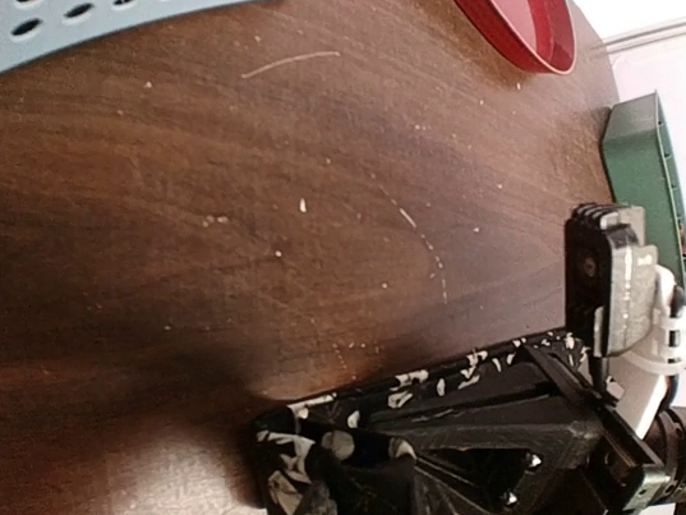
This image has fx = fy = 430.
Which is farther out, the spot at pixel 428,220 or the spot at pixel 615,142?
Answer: The spot at pixel 615,142 is further.
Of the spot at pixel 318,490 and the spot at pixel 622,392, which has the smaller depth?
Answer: The spot at pixel 318,490 is closer to the camera.
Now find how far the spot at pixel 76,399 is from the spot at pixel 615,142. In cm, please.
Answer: About 57.2 cm.
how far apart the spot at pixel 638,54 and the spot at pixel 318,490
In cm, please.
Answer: Looks like 98.1 cm.
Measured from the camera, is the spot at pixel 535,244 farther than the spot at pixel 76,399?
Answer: Yes.
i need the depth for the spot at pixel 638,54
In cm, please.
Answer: About 68.0 cm from the camera.
